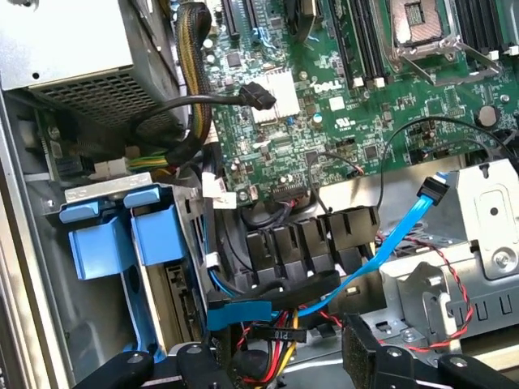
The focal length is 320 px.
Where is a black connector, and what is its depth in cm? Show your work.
Position in the image: (256, 96)
Endpoints: (242, 87), (270, 108)
Size in pixels = sqrt((270 - 242)^2 + (108 - 87)^2) = 35 px
True size: about 2.6 cm
Depth = focal length * true size / size in pixels = 320 * 2.6 / 35 = 23.8 cm
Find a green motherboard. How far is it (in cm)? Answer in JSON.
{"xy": [346, 113], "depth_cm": 31.0}
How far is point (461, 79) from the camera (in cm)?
26.3
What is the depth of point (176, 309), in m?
0.171
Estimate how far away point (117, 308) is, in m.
0.219
